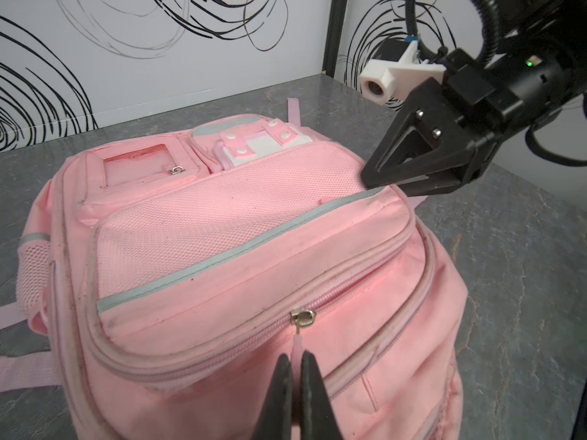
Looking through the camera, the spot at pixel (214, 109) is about 0.538 metres away.
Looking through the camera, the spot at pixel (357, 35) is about 0.670 metres away.
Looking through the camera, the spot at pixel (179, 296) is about 0.137 metres away.
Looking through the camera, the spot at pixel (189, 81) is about 0.552 metres away.
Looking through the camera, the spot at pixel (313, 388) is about 0.072 metres away.
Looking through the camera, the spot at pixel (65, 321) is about 0.144 metres away.
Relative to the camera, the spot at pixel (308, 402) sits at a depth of 0.067 metres.
